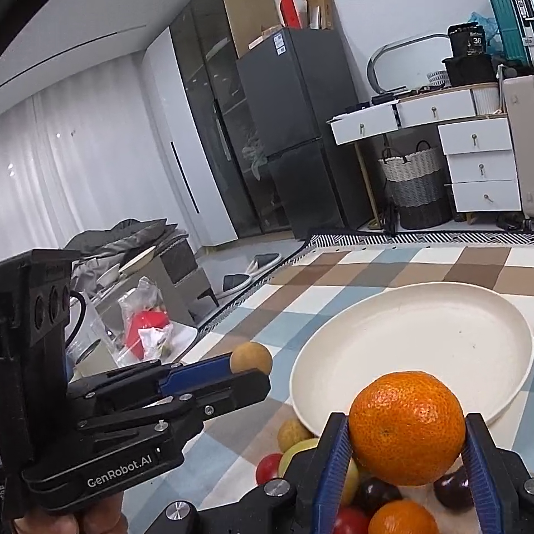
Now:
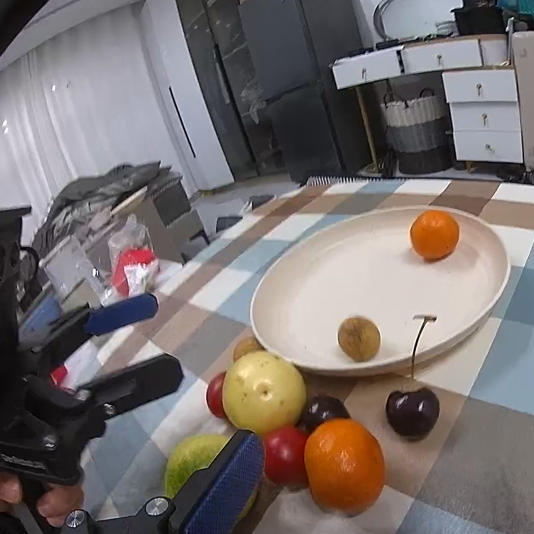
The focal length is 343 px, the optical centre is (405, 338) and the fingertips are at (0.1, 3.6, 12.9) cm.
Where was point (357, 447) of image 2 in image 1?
[418, 523]
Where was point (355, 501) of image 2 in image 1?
out of view
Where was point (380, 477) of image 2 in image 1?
out of view
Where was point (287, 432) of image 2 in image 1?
[348, 515]
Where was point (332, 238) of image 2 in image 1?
[361, 314]
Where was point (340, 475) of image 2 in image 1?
out of view
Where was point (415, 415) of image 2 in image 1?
[461, 491]
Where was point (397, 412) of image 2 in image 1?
[444, 491]
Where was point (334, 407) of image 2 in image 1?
[388, 489]
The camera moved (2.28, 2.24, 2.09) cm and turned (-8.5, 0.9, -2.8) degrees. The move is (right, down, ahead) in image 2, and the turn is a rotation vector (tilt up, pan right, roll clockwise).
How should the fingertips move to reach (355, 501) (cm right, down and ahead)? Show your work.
In image 1: out of view, so can't triangulate
Depth by eye ≈ 14.6 cm
Right of the camera ≈ -2.3 cm
Down from the camera ≈ 7.6 cm
From the fingertips = (right, down, depth) - fingertips = (-2.3, 7.6, 14.6) - (0.1, 3.6, 12.9) = (-2.4, 4.0, 1.7) cm
Is that point where the fingertips would close? no
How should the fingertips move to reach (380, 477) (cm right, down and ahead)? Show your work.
In image 1: out of view, so can't triangulate
Depth by eye ≈ 15.5 cm
Right of the camera ≈ -1.2 cm
Down from the camera ≈ 6.7 cm
From the fingertips = (right, down, depth) - fingertips = (-1.2, 6.7, 15.5) - (0.1, 3.6, 12.9) = (-1.3, 3.1, 2.6) cm
Is that point where the fingertips would close? no
